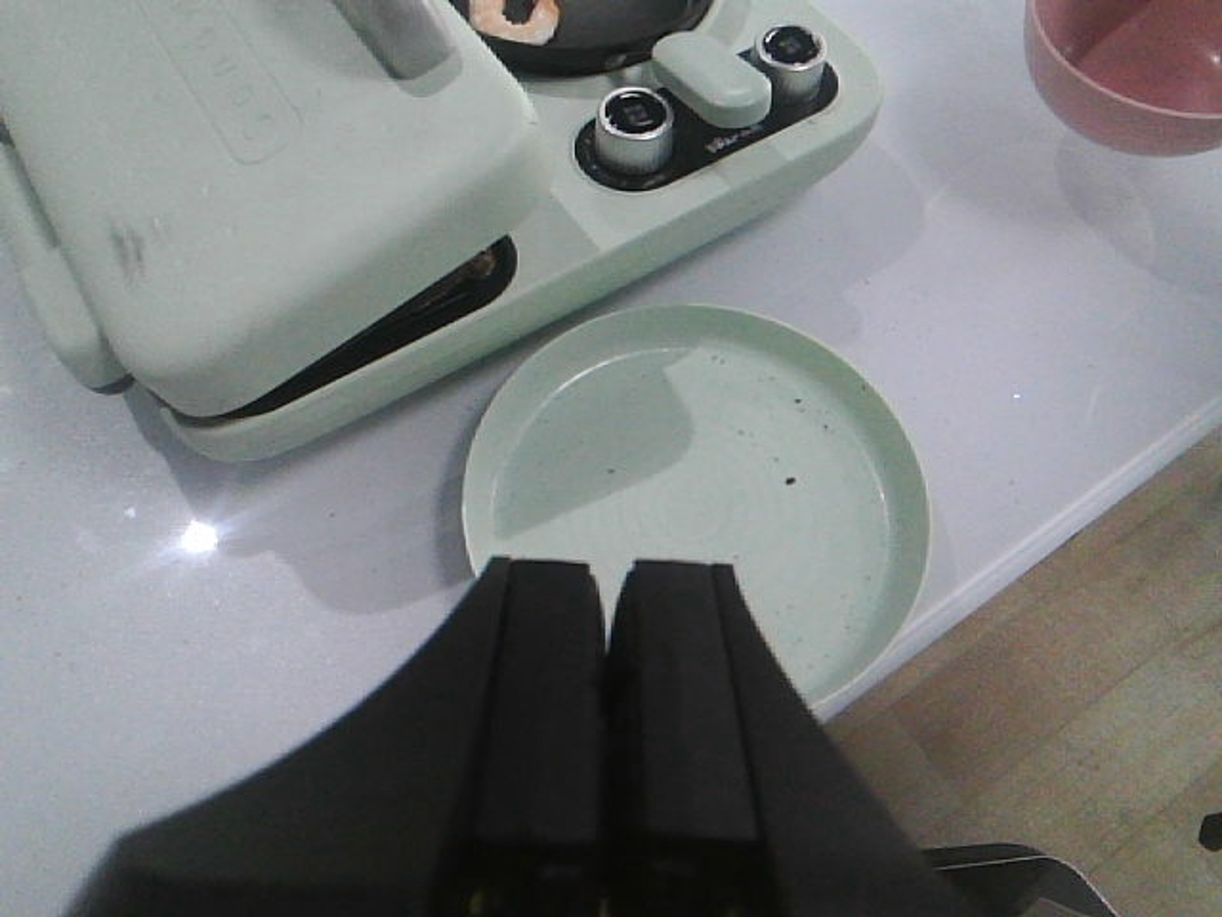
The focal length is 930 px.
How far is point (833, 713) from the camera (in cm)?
34.2
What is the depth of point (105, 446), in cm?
39.9
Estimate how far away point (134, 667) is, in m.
0.352
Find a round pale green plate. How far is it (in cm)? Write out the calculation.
Position in the image: (707, 434)
Edges: (498, 393), (925, 566)
Size in the image = √((925 - 498)² + (566 - 393)²) = 461 px
True size ≈ 18.3 cm
Distance from the camera = focal length × true size / size in the image = 930 × 18.3 / 461 = 36.9 cm
